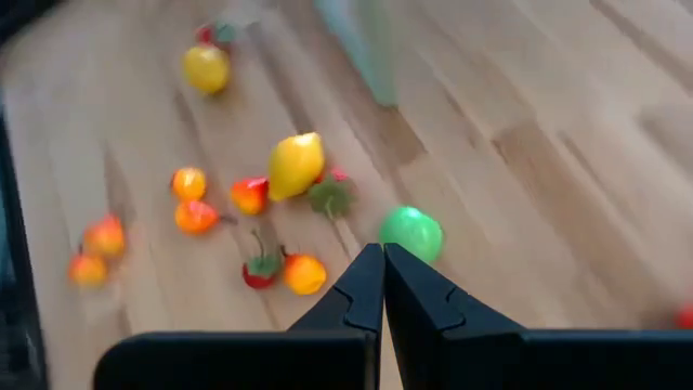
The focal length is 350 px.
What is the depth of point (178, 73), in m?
0.381
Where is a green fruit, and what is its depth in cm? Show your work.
Position in the image: (409, 229)
Edge pixels: (385, 219), (440, 244)
Span in pixels = sqrt((440 - 385)**2 + (244 - 219)**2) = 60 px
True span ~ 4.5 cm
Depth = focal length * true span / span in pixels = 350 * 4.5 / 60 = 26.2 cm
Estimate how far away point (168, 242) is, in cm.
32.9
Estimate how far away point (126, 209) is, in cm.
35.2
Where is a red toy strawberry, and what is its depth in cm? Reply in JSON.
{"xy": [261, 269], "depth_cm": 28.2}
